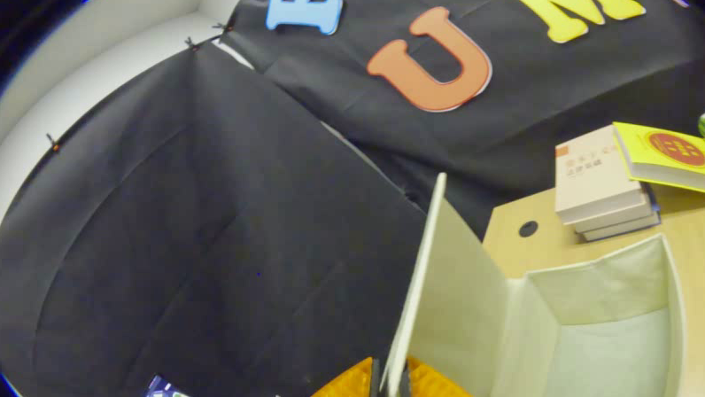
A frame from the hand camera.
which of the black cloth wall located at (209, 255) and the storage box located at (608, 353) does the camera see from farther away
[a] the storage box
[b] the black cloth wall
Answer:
b
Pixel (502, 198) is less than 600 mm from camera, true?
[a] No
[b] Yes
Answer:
a
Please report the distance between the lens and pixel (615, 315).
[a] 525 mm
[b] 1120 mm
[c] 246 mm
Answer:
c
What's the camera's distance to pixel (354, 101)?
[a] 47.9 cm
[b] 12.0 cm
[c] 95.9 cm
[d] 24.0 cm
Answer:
c
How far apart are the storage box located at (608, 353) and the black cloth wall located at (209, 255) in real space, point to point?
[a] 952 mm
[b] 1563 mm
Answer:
a
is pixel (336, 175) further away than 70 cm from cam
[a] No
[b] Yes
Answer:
b
